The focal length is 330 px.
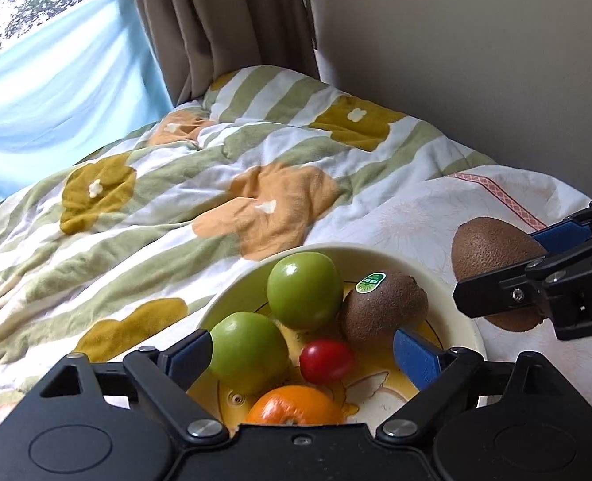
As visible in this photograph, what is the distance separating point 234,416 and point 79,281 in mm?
556

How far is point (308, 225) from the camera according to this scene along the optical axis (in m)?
0.600

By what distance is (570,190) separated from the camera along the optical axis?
272mm

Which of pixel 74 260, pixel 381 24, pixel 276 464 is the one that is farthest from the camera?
pixel 381 24

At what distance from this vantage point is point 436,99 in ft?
2.885

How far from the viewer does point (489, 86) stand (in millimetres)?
696

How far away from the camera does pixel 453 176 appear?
363 mm

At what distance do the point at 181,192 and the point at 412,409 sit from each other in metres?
0.679

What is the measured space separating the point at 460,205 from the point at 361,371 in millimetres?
210

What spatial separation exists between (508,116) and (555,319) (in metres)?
0.866

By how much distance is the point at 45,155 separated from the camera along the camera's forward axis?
1.021 meters

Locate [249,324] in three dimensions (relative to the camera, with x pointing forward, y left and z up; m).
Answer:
(0.198, 0.029, -0.051)

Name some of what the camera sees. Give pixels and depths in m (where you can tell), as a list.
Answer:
- small red tomato (327, 360): 0.197 m
- bowl (450, 307)
- stickered kiwi (384, 305): 0.202 m

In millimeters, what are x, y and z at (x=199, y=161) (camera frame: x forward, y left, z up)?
(709, 216, 179)

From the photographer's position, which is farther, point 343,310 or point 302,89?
point 302,89

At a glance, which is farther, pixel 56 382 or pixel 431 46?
pixel 431 46

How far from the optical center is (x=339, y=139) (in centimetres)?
77.1

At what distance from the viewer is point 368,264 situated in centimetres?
25.0
